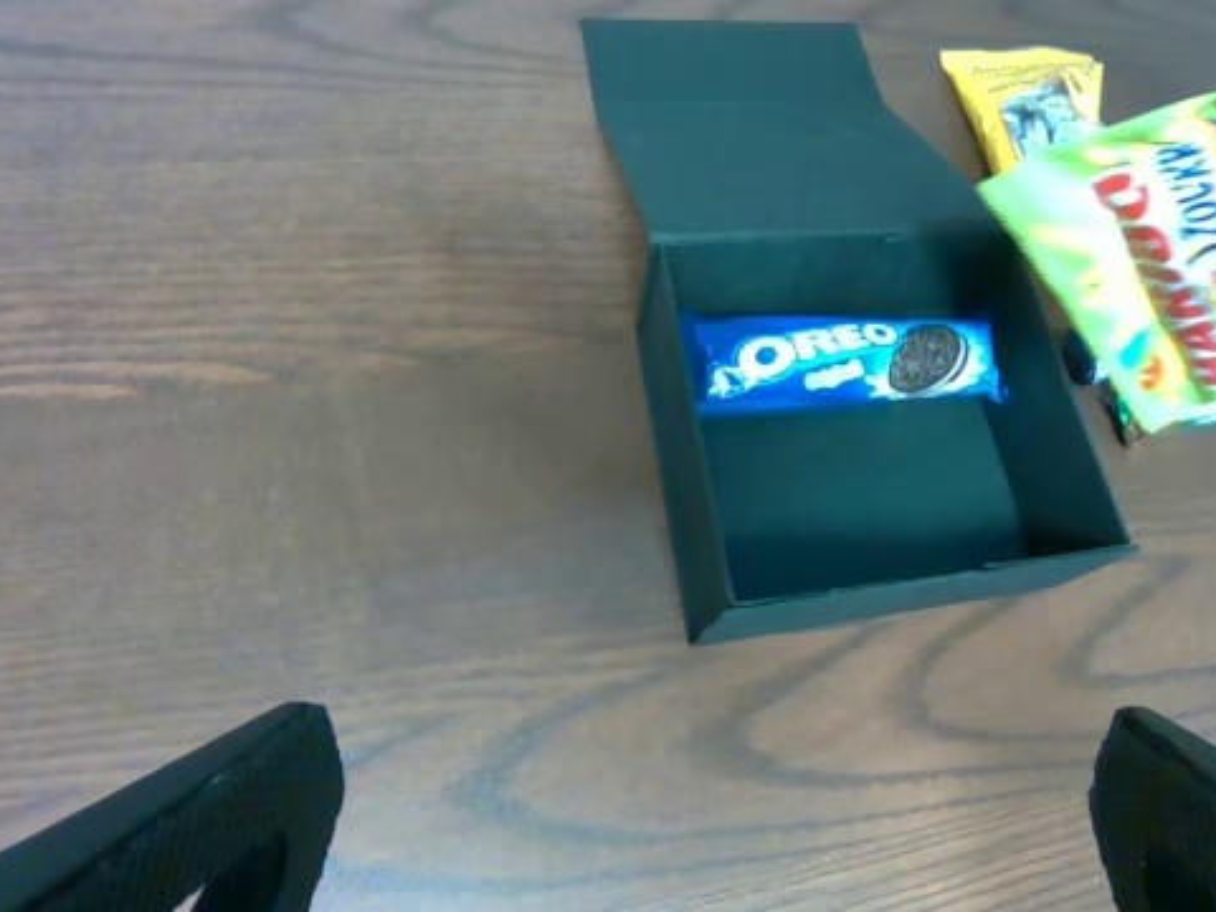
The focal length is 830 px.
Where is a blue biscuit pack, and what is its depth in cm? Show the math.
Location: (773, 363)
Edge pixels: (844, 317), (844, 404)
Apparent size = 404 - 317 = 87 px
Real size ≈ 4.6 cm
Distance from the camera = focal length * real size / apparent size = 830 * 4.6 / 87 = 43.9 cm
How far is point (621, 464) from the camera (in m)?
0.431
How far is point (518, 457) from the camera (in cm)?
42.2
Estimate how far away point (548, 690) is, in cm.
38.2
